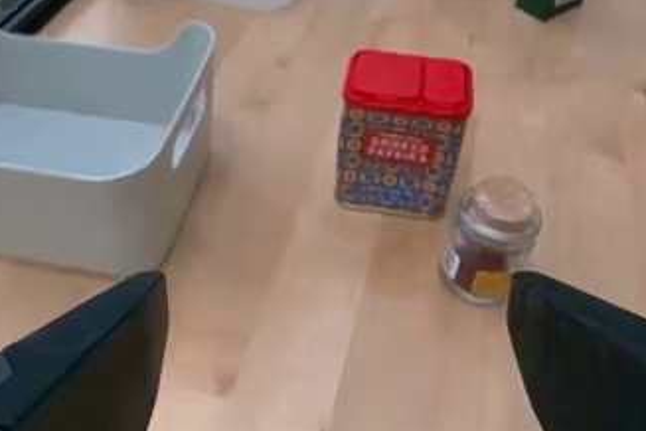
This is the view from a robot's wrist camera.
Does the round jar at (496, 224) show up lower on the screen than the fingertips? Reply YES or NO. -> NO.
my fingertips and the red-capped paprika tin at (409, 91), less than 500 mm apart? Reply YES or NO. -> YES
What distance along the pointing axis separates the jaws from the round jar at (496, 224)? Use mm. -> I'd say 177 mm.
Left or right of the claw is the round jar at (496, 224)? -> Right for the round jar at (496, 224).
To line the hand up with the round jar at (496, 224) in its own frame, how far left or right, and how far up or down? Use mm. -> Move 91 mm right and 56 mm down.
